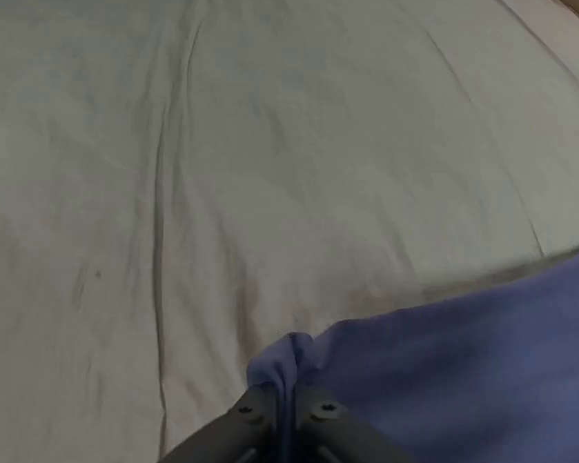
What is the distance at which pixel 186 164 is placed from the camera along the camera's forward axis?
0.265 metres

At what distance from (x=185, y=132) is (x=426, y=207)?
184mm

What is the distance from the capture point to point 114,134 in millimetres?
278

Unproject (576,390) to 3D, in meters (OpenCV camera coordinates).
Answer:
(0.172, 0.095, 0.182)

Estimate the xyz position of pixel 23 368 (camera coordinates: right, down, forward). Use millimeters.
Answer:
(-145, 76, 175)

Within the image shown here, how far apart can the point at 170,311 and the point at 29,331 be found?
0.086 m

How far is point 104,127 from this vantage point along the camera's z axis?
28.3 centimetres

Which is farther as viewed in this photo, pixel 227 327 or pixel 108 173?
pixel 108 173

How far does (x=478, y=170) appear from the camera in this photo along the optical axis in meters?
0.287

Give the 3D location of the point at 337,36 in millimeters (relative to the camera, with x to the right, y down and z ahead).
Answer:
(53, -211, 391)

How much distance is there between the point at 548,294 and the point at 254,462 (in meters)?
0.227

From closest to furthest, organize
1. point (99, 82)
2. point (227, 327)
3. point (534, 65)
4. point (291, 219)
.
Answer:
1. point (227, 327)
2. point (291, 219)
3. point (99, 82)
4. point (534, 65)

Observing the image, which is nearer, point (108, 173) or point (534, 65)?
point (108, 173)

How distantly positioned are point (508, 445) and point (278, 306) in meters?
0.145

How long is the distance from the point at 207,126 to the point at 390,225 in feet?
0.508

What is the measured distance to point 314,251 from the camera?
0.233 meters

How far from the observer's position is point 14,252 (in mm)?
214

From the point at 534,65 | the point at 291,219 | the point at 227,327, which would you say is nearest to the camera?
the point at 227,327

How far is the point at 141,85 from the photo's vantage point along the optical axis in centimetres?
31.7

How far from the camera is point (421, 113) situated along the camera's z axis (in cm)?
32.2

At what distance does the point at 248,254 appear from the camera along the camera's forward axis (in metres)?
0.228

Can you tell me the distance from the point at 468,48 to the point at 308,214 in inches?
13.21

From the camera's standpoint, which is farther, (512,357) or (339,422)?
(512,357)
